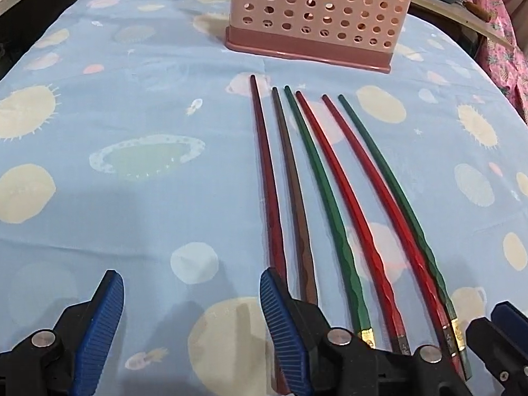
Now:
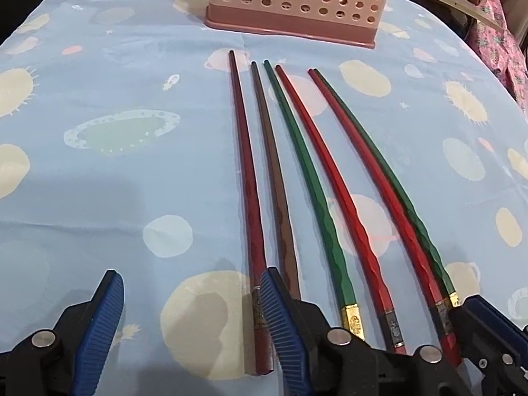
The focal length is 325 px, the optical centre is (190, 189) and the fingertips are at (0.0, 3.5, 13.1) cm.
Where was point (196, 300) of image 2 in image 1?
[221, 324]
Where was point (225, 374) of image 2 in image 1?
[245, 394]
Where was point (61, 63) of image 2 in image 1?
[83, 82]
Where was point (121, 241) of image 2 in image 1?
[146, 266]
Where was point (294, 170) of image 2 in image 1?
[315, 200]
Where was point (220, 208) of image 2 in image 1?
[244, 237]
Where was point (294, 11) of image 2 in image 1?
[314, 36]
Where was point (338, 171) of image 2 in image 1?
[356, 200]
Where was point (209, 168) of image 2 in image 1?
[234, 196]
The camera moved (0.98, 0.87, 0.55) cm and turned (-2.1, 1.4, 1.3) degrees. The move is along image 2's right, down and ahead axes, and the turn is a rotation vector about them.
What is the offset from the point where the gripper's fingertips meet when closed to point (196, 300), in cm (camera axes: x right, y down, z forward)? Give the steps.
Same point in image 1: (221, 324)
Lens distortion: too large to triangulate
Depth ≈ 14.1 cm
Right of the camera ≈ 0.3 cm
Down from the camera ≈ 5.0 cm
From the fingertips = (right, down, depth) − fingertips = (0.3, 5.0, 14.1) − (0.0, 3.5, 13.1) = (0.3, 1.5, 1.0) cm
Between the fingers? maybe
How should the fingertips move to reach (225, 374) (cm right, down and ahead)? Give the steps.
Same point in image 1: (245, 394)
Lens distortion: too large to triangulate
Depth ≈ 12.1 cm
Right of the camera ≈ 1.5 cm
Down from the camera ≈ 7.8 cm
From the fingertips = (right, down, depth) − fingertips = (1.5, 7.8, 12.1) − (0.0, 3.5, 13.1) = (1.5, 4.3, -1.0) cm
Between the fingers? no
